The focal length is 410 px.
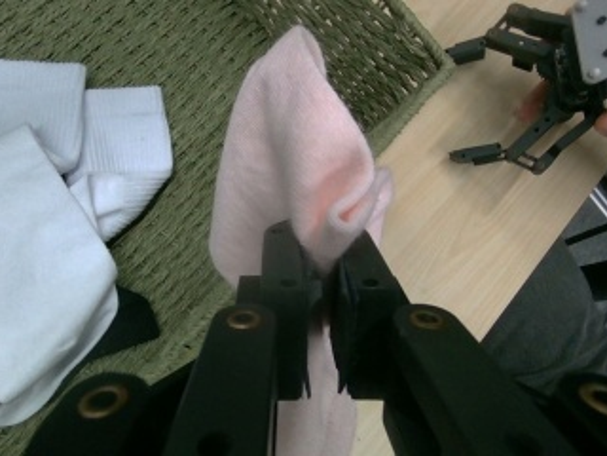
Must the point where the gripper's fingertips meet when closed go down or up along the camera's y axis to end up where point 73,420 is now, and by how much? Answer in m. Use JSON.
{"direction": "down", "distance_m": 0.017}

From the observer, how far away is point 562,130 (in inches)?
15.43

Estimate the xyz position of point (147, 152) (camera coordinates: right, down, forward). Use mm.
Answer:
(-106, -51, 270)

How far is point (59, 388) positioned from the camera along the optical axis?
0.761 feet

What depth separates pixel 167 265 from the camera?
0.274m

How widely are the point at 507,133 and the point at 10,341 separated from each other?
16.62 inches

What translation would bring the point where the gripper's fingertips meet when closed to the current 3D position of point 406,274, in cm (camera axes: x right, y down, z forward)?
(8.3, 3.1, 23.2)

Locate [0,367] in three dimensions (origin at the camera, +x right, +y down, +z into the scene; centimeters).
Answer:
(-15.5, 7.2, 19.8)

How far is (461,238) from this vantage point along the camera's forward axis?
1.209ft

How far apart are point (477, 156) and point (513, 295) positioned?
13.1 cm

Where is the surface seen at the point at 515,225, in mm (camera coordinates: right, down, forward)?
(193, -3, 390)

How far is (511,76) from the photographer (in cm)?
40.8

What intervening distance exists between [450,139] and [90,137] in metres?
0.295

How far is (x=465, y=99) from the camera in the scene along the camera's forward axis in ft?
1.268

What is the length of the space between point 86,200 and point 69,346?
0.271ft

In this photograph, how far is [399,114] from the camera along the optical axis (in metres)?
0.224

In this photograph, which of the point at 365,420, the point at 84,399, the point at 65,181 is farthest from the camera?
the point at 365,420

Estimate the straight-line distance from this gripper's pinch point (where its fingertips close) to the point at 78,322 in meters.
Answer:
0.167

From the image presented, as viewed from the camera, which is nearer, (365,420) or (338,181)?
(338,181)

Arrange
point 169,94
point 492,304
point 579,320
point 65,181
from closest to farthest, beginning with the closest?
point 65,181 < point 169,94 < point 492,304 < point 579,320

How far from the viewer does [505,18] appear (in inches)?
13.63

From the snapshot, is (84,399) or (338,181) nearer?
(84,399)

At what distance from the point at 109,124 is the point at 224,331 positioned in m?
0.243

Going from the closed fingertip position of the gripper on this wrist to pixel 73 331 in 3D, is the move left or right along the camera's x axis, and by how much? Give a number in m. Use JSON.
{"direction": "left", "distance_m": 0.126}

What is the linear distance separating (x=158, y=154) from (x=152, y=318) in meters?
0.109

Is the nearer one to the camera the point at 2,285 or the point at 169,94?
the point at 2,285

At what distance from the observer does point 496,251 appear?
37.9 centimetres
